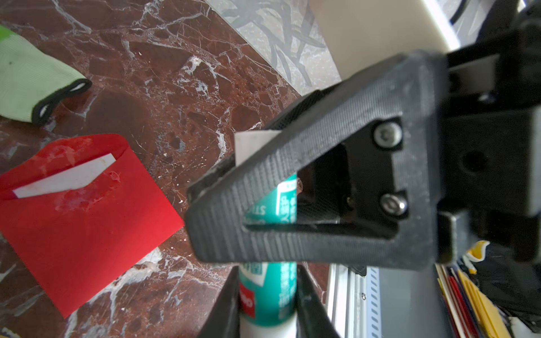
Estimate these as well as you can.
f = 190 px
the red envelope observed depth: 171 mm
